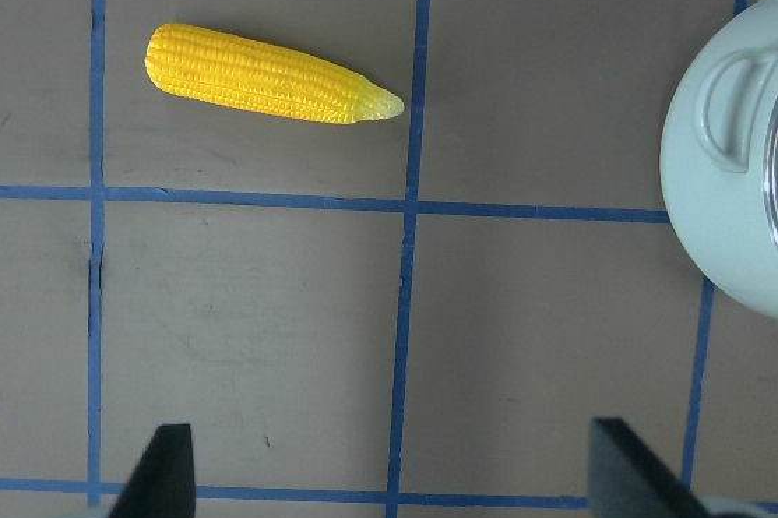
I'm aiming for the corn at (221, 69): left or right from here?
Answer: Left, no doubt.
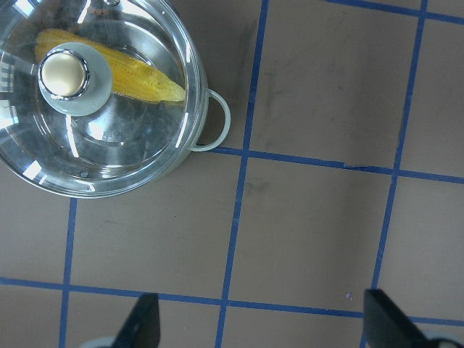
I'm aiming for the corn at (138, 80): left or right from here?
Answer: Left, no doubt.
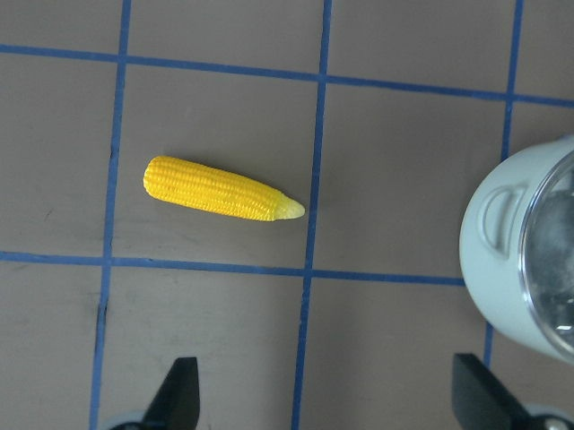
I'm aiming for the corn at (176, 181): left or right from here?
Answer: Left, no doubt.
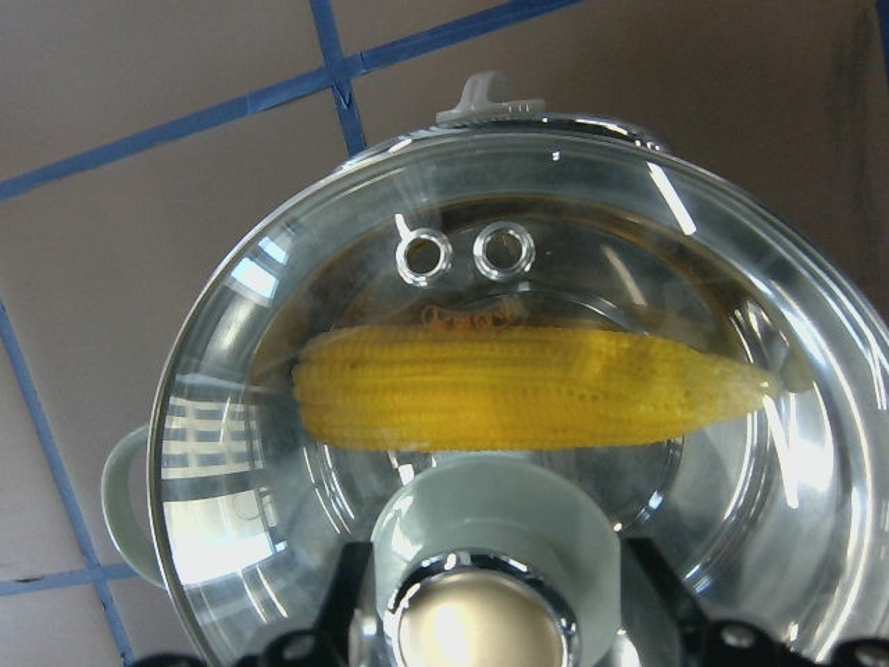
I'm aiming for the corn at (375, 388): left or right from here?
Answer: Left, no doubt.
